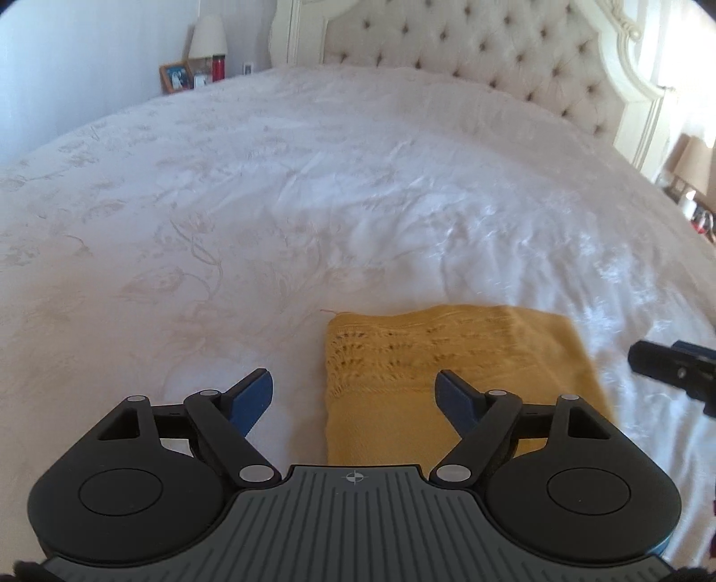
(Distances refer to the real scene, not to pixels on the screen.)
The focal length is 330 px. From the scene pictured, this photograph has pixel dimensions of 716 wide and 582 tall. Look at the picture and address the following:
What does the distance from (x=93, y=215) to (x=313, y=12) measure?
4.325ft

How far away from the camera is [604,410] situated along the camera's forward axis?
17.4 cm

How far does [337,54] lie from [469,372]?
4.605 feet

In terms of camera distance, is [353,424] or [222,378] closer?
[353,424]

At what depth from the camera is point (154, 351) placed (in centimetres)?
19.2

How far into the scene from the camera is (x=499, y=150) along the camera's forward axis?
66.0 cm

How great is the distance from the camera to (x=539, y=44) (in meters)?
0.829

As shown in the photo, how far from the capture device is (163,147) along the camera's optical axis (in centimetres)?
43.7

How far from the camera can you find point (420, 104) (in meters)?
0.822

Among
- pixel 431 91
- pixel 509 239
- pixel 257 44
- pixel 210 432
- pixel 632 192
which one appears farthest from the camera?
pixel 257 44

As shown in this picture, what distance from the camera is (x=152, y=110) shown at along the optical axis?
569mm

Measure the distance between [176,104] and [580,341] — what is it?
87.9 cm

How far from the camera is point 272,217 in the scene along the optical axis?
1.087 ft

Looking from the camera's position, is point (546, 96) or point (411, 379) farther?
point (546, 96)

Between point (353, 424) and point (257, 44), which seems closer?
point (353, 424)

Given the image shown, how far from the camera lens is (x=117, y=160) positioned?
392mm

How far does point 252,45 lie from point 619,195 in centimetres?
162.7

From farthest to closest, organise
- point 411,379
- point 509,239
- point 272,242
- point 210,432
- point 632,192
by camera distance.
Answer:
point 632,192 > point 509,239 > point 272,242 > point 411,379 > point 210,432

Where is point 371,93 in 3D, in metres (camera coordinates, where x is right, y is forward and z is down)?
(0.039, 0.849, -0.597)

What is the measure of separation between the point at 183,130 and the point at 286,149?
232 millimetres

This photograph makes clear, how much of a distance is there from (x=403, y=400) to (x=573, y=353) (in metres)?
0.146

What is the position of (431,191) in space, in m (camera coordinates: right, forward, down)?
(0.101, 0.437, -0.145)

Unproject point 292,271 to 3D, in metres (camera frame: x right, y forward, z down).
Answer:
(-0.055, 0.276, -0.022)
